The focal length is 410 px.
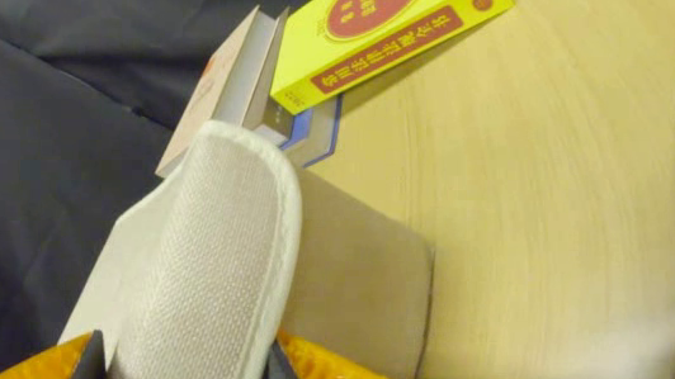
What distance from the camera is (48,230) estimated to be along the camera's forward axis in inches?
32.98

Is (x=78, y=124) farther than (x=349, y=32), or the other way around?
(x=78, y=124)

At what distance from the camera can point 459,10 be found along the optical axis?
32.2 centimetres

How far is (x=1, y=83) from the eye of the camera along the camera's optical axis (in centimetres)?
77.3

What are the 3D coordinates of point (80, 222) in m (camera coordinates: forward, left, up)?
(0.885, 0.637, -0.109)

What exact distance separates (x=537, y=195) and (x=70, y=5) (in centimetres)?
102.7

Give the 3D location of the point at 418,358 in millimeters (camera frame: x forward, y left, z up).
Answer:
(219, -55, -111)

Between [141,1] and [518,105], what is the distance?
0.815 m

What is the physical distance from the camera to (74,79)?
884 millimetres

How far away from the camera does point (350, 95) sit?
45.8 cm

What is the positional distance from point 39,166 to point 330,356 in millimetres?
1032

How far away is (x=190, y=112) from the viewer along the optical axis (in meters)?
0.530

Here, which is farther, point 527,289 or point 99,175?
point 99,175

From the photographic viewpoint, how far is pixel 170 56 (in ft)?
2.738

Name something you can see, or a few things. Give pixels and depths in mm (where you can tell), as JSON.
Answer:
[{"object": "yellow box", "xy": [385, 18], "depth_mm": 363}, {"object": "slipper", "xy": [196, 303], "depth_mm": 122}, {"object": "desk", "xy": [562, 199]}, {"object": "tilted book", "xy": [232, 80], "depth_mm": 471}]

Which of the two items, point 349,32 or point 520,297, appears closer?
point 520,297

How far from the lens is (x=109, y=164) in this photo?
3.055 feet

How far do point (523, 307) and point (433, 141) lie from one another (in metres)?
0.174
